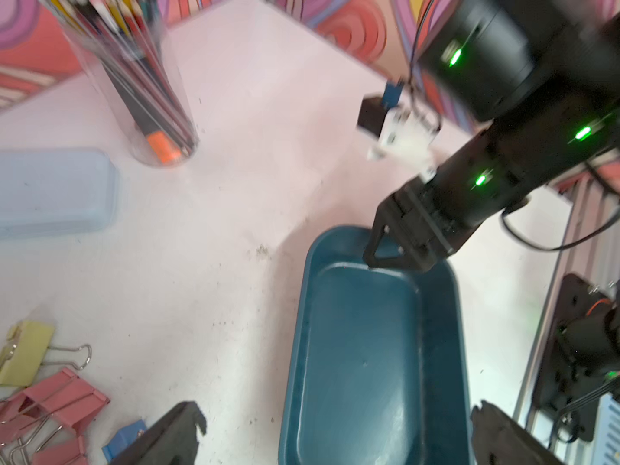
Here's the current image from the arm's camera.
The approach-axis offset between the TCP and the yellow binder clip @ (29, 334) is 14.2 centimeters.
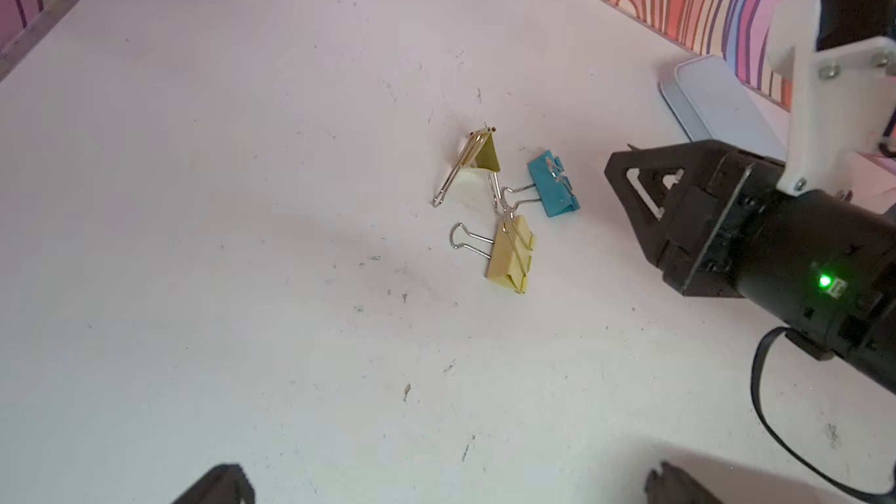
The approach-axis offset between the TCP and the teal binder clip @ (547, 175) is 31.4 centimeters.
